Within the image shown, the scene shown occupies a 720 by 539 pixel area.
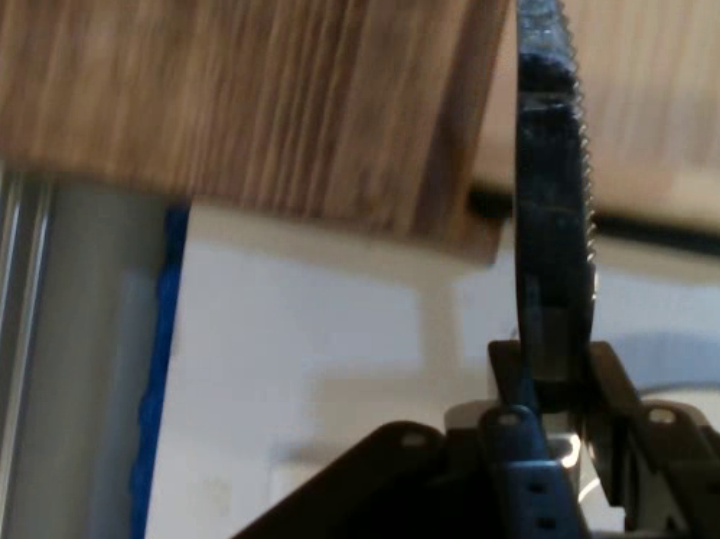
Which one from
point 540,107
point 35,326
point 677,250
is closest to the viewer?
point 540,107

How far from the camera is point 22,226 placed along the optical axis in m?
0.730

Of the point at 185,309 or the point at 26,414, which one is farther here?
the point at 26,414

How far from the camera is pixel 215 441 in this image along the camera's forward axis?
1.568 feet

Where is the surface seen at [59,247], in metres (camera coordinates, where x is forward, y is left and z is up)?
(0.791, 0.266, 0.020)

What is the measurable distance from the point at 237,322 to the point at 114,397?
1.273ft

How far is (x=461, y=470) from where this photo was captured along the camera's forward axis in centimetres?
13.4

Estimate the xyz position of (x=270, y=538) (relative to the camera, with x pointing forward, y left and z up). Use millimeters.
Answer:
(109, 11, -33)

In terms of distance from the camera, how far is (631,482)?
13.8 cm

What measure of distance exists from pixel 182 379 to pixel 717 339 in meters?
0.278

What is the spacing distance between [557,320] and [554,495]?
0.065m

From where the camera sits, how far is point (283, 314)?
47.2cm

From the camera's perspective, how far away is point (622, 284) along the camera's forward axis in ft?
1.389

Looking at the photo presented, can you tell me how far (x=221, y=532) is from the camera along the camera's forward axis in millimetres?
474

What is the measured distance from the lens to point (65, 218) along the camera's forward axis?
790mm

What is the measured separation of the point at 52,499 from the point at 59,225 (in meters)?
0.255

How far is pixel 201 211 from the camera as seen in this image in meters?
0.487

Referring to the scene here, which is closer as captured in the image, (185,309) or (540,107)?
(540,107)

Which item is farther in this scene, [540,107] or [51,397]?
[51,397]

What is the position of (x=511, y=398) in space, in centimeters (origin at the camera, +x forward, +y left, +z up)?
(15.3, -2.7, -2.3)

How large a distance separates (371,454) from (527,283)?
0.055 m

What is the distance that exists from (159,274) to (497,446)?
2.126 ft

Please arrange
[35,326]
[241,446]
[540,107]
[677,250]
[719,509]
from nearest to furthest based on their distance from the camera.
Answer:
[719,509] < [540,107] < [677,250] < [241,446] < [35,326]
